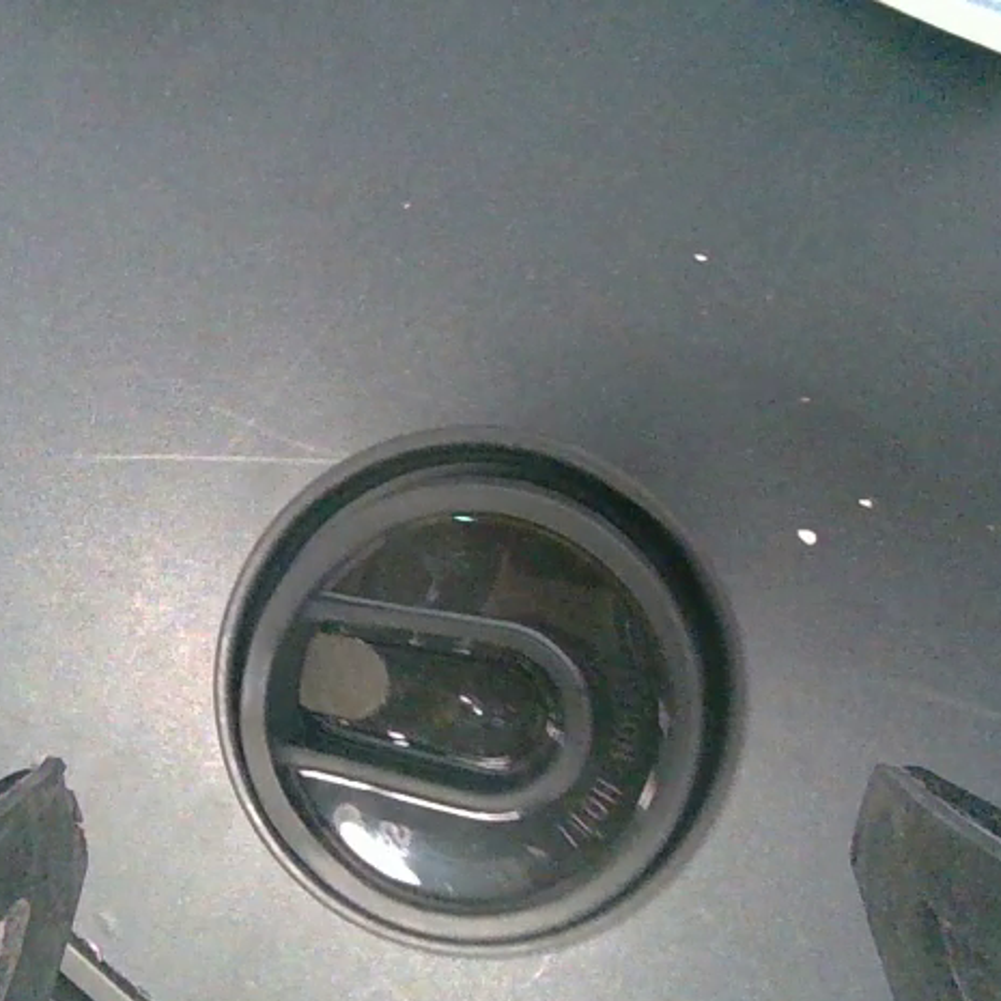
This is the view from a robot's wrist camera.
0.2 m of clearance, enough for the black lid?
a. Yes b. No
a
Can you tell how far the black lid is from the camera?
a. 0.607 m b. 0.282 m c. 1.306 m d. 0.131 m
d
